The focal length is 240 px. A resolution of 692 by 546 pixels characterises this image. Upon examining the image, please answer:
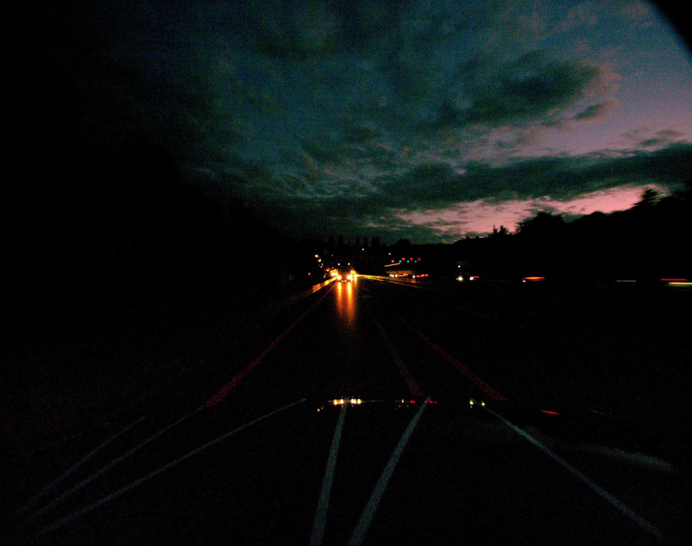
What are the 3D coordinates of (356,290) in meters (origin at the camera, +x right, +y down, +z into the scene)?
(0.80, 1.33, 21.79)

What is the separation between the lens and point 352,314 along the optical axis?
980 cm

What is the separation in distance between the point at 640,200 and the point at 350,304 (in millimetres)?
53376

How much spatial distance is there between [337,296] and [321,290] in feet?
19.1

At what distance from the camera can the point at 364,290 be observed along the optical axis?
20.7 m

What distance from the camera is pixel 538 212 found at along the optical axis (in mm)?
58974

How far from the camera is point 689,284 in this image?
20.2 meters

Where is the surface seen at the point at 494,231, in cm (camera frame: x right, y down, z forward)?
(4305, -1306, 7135)

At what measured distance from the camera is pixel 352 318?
348 inches

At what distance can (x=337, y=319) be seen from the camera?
29.0 ft

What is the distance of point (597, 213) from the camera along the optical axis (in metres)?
47.7

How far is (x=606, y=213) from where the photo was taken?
47493 mm

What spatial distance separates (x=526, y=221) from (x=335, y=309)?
255ft

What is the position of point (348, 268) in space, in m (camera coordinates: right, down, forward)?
(0.10, -1.48, 46.62)

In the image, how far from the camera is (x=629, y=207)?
1532 inches
